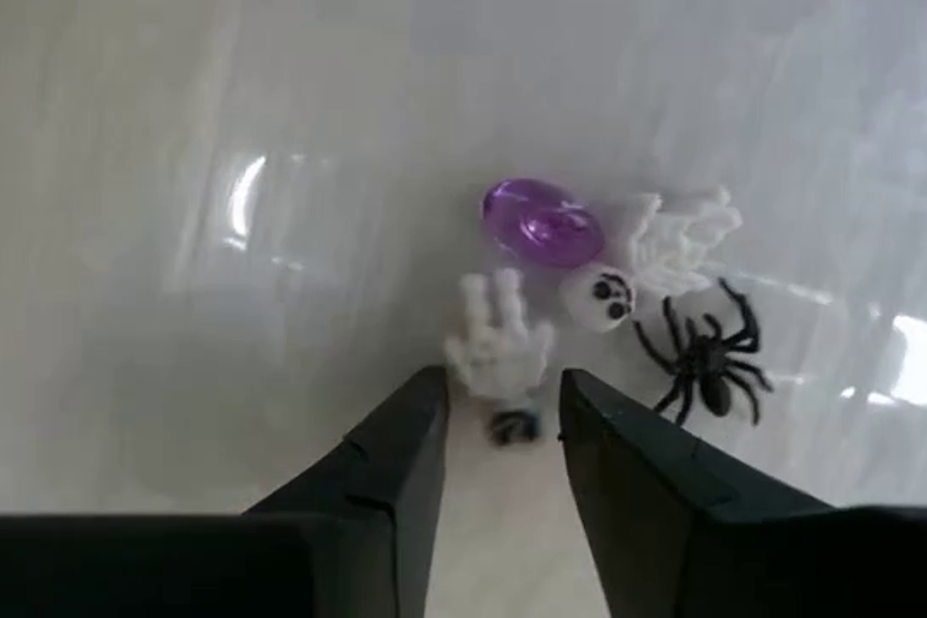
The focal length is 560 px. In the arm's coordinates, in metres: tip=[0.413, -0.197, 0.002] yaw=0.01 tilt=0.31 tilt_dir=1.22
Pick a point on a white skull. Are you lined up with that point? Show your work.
White skull: pixel (606, 294)
Spot straight below the gripper: (514, 401)
Offset right in the image ≈ 0.013 m
Offset up in the image ≈ 0.022 m
Image right, in the arm's axes = (cos(yaw), sin(yaw)) = (cos(0.01), sin(0.01)) = (1.000, 0.010)
Image up, in the arm's axes = (-sin(yaw), cos(yaw)) = (-0.010, 1.000)
Move = offset right × image right + offset up × image up = 0.013 × (1.000, 0.010) + 0.022 × (-0.010, 1.000) = (0.013, 0.022) m
New position = tip + move = (0.413, -0.197) + (0.013, 0.022) = (0.426, -0.175) m
Distance to move = √(0.013² + 0.022²) = 0.026 m
Lined up (within 0.02 m)? 0.026 ≥ 0.02, so no
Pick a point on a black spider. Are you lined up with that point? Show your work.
Black spider: pixel (701, 364)
Spot straight below the gripper: (514, 401)
Offset right in the image ≈ 0.036 m
Offset up in the image ≈ 0.008 m
Image right, in the arm's axes = (cos(yaw), sin(yaw)) = (cos(0.01), sin(0.01)) = (1.000, 0.010)
Image up, in the arm's axes = (-sin(yaw), cos(yaw)) = (-0.010, 1.000)
Move = offset right × image right + offset up × image up = 0.036 × (1.000, 0.010) + 0.008 × (-0.010, 1.000) = (0.036, 0.008) m
New position = tip + move = (0.413, -0.197) + (0.036, 0.008) = (0.449, -0.189) m
Distance to move = √(0.036² + 0.008²) = 0.037 m
Lined up (within 0.02 m)? 0.037 ≥ 0.02, so no
